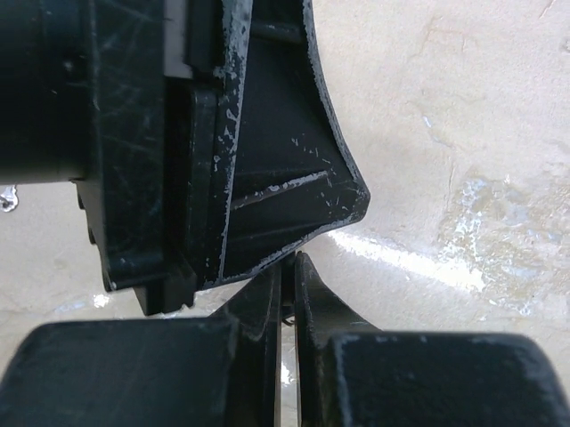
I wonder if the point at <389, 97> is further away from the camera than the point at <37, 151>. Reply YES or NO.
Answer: YES.
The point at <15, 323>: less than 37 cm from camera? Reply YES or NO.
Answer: YES.
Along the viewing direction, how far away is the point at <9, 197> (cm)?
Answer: 26.0
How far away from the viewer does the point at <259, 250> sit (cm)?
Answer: 10.8
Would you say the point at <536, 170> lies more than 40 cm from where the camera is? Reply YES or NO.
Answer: NO.
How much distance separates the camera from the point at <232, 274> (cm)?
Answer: 9.9
